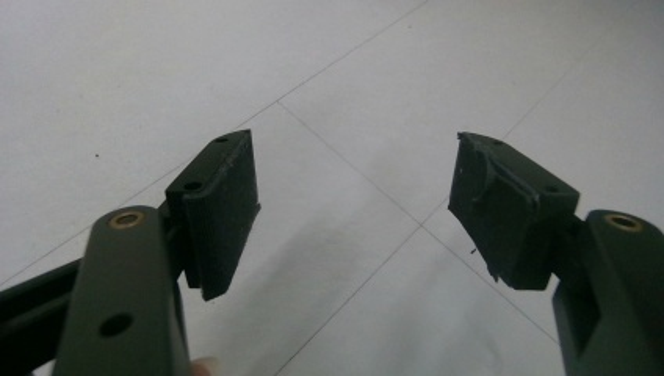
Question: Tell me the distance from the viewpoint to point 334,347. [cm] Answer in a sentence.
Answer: Looking through the camera, point 334,347 is about 11.7 centimeters away.

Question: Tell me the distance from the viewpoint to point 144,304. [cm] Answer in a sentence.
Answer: Looking through the camera, point 144,304 is about 5.5 centimeters away.

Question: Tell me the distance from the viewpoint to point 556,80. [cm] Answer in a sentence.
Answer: Looking through the camera, point 556,80 is about 18.0 centimeters away.

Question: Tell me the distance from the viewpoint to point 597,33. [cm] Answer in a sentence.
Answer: Looking through the camera, point 597,33 is about 19.9 centimeters away.

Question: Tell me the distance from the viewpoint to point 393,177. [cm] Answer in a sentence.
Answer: Looking through the camera, point 393,177 is about 15.0 centimeters away.

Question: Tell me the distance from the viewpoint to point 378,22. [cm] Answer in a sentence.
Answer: Looking through the camera, point 378,22 is about 20.0 centimeters away.

